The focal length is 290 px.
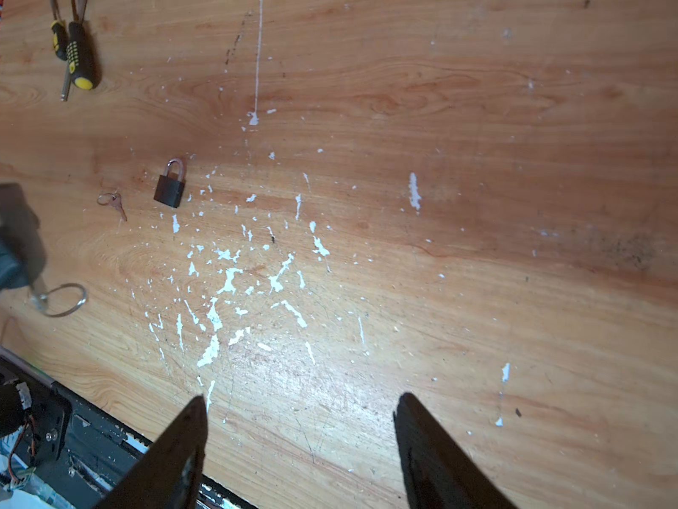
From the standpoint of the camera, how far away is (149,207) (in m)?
0.316

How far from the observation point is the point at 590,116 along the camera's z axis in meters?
0.216

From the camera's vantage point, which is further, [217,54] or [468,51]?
[217,54]

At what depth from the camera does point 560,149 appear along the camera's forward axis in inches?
8.64

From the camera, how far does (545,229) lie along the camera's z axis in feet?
0.723

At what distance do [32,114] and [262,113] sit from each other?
0.423 m

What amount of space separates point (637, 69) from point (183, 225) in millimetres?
391

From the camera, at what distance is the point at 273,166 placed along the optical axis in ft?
0.904

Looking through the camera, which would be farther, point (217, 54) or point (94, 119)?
point (94, 119)

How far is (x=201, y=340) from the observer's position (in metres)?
0.290

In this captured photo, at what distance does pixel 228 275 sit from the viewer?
0.285 metres

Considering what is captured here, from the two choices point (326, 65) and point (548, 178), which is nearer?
point (548, 178)

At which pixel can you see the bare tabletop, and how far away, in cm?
(523, 220), 22.4 cm

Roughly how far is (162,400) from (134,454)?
0.078 metres

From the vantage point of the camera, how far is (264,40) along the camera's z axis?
283 mm

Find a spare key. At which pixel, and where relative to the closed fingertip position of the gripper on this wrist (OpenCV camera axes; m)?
[118, 203], offset (-0.270, -0.109, 0.235)

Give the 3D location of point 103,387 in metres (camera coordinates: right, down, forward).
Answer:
(-0.294, 0.155, 0.325)

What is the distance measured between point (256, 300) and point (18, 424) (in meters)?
0.396

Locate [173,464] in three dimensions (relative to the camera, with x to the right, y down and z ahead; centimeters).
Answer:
(-4.1, 4.8, 6.6)
